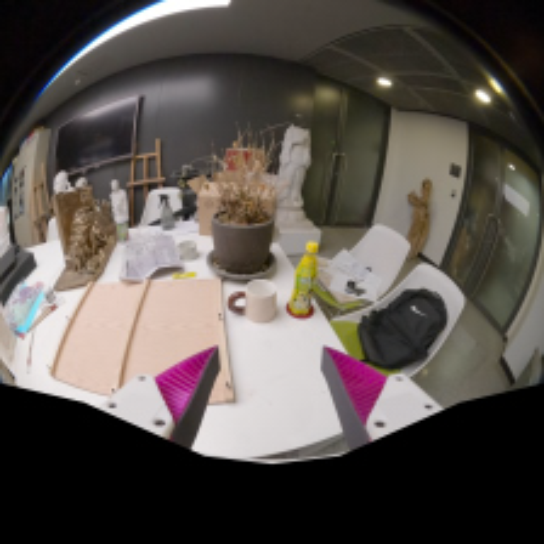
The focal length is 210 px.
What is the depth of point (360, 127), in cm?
273.8
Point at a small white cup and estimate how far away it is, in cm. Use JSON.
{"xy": [268, 309], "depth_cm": 58.0}
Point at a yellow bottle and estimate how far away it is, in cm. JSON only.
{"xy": [299, 304], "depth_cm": 61.0}
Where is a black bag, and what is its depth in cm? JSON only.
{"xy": [399, 336], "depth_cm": 79.5}
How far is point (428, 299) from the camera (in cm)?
82.1
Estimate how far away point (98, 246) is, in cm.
75.5
